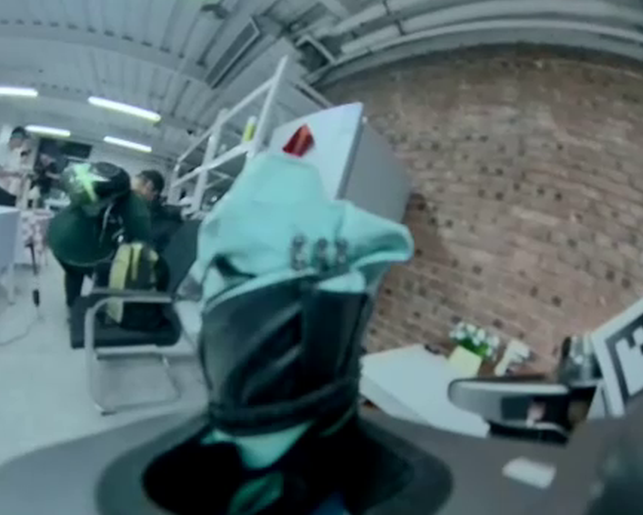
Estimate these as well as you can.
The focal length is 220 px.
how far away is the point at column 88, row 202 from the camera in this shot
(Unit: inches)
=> 33.1 in
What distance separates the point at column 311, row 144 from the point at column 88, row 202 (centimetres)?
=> 123.0 cm
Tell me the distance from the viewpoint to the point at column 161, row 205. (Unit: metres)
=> 1.893 m
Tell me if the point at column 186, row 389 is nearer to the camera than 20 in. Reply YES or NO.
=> NO
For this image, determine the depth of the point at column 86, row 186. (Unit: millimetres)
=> 805 mm
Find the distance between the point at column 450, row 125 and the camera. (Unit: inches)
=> 43.6 in
